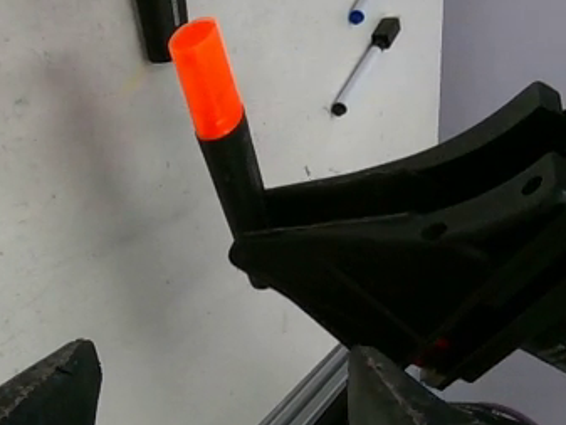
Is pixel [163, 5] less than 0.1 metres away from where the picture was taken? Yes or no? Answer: no
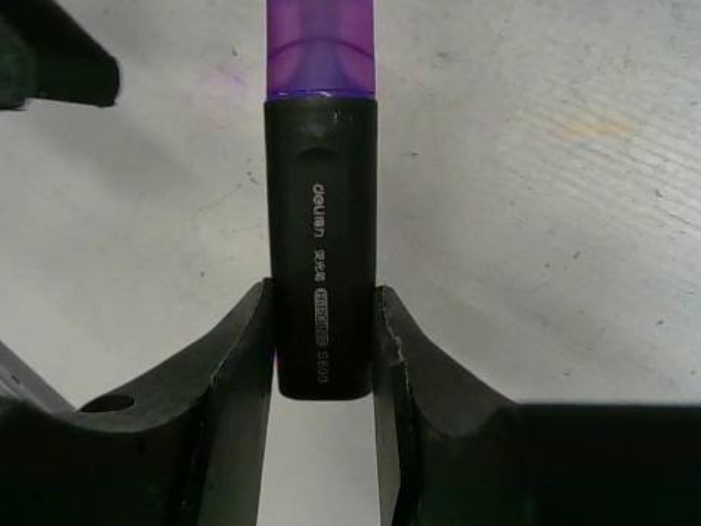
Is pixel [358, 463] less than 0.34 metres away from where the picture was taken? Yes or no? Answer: yes
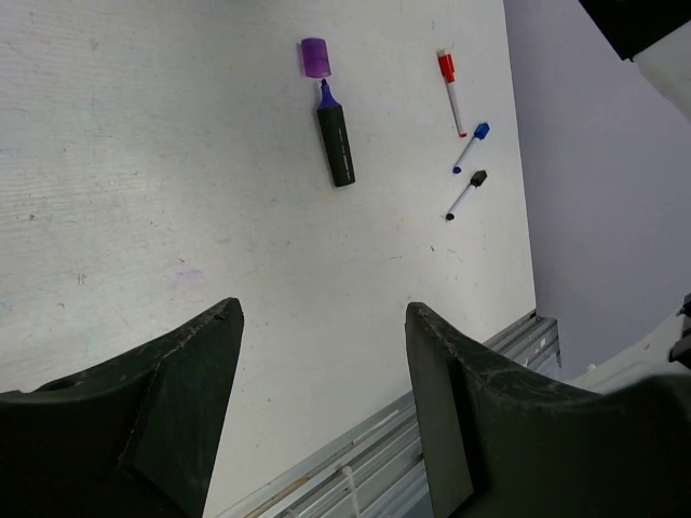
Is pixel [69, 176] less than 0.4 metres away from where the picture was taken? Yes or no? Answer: yes
